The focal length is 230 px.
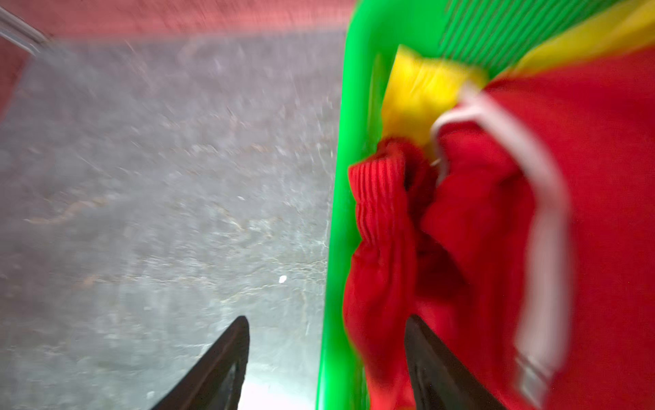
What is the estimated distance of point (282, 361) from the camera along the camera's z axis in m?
0.21

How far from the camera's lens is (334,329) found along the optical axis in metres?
0.11

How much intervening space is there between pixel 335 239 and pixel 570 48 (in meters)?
0.20

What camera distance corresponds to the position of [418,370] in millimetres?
82

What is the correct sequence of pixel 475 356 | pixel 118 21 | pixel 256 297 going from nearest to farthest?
pixel 475 356
pixel 256 297
pixel 118 21

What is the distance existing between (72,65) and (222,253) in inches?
19.01

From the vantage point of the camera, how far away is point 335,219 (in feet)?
0.41

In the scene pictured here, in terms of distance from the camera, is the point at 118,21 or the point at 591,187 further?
the point at 118,21

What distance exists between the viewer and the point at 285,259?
0.23 m

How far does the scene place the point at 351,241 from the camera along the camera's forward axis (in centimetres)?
11.8

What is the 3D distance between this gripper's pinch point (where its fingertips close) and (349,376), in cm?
3.6

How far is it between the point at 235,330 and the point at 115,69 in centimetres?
50.0

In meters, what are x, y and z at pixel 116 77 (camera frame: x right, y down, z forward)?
(-0.341, -0.187, 0.376)

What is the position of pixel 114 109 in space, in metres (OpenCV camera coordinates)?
(-0.330, -0.132, 0.360)

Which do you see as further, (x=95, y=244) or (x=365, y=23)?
(x=95, y=244)

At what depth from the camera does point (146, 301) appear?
0.27 m

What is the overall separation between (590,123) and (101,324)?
446 mm

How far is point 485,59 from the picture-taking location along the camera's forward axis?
0.20 m

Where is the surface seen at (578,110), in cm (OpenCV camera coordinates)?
(10.2, -3.3, 9.2)

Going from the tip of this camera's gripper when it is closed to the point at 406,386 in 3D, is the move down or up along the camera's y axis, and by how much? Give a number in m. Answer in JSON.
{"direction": "down", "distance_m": 0.035}

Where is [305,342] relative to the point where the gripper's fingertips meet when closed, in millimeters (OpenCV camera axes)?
(-15, 71, 115)

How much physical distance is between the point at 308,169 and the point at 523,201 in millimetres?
181

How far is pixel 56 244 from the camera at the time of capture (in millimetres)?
327

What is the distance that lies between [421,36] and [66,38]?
669 mm

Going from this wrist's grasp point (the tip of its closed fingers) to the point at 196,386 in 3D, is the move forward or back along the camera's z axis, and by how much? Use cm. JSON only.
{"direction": "back", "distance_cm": 3.3}

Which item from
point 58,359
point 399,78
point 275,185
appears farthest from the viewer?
point 58,359

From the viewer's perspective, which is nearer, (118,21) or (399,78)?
(399,78)
